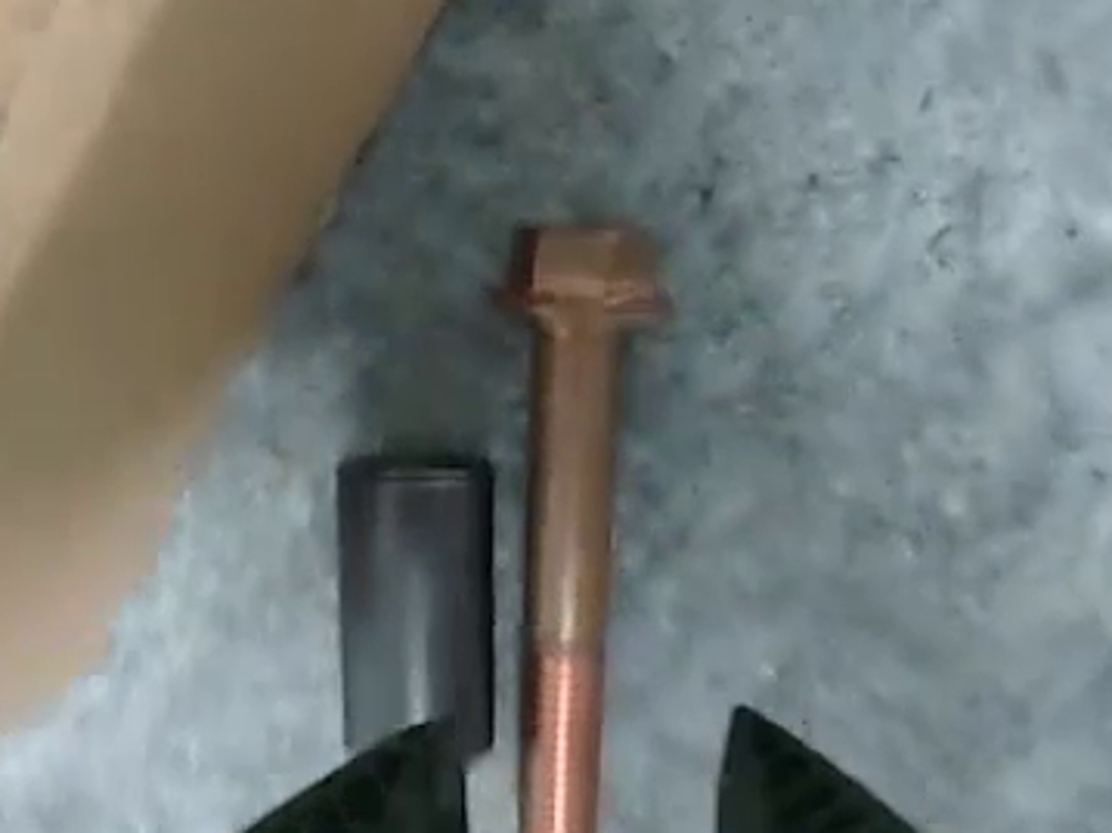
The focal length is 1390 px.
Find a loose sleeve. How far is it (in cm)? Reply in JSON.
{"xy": [416, 596], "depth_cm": 15.4}
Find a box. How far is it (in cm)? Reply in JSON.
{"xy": [150, 246], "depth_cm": 11.7}
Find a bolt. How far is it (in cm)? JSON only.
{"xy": [562, 546], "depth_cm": 15.7}
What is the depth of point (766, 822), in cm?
10.4
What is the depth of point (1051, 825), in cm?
16.5
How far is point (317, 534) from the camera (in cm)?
17.1
